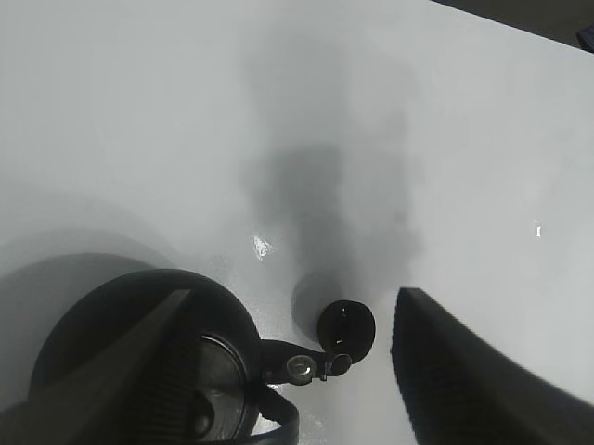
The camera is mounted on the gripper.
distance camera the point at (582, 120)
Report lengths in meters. 0.669
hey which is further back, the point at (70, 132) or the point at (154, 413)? point at (70, 132)
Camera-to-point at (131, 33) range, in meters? 0.330
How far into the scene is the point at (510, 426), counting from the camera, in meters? 0.062
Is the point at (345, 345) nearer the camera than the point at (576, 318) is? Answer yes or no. yes
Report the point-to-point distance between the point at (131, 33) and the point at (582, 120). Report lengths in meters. 0.632
